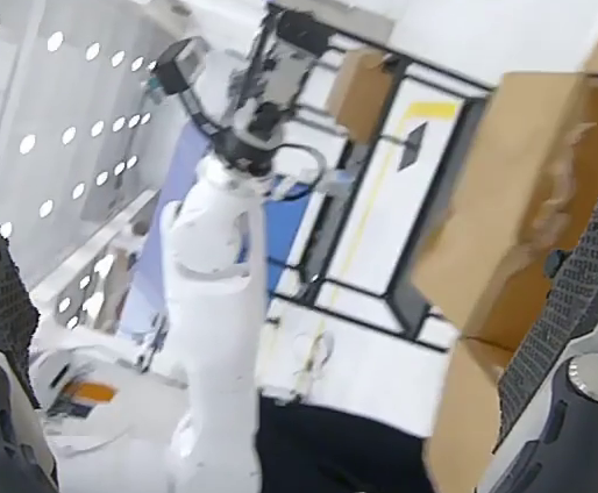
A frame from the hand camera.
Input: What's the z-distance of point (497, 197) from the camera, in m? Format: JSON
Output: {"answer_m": 0.489}
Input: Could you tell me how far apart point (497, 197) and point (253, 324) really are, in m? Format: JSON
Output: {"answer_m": 0.321}
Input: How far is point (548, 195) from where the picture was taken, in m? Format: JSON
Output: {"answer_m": 0.441}
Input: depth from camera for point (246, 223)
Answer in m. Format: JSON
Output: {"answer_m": 0.590}
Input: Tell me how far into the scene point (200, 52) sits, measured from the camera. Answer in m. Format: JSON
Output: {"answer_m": 0.526}
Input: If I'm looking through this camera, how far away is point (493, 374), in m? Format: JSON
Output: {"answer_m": 0.432}
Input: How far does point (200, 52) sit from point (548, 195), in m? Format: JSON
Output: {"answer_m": 0.341}
